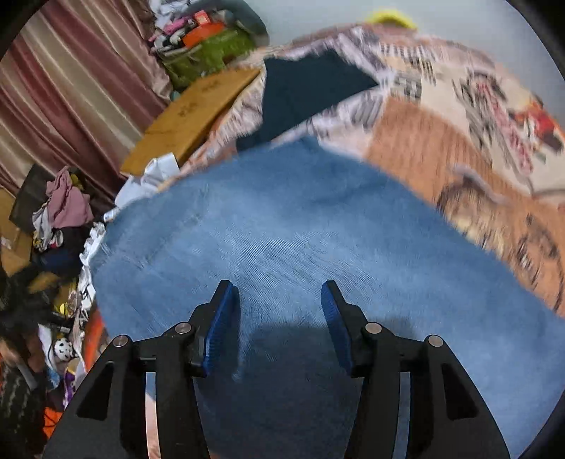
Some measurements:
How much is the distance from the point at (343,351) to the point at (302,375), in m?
0.034 m.

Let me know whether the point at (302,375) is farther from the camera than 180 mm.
Nope.

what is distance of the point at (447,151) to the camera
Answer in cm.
18.1 cm.

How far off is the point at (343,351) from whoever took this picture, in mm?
72 mm.

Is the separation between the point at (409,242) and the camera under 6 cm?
Nope.

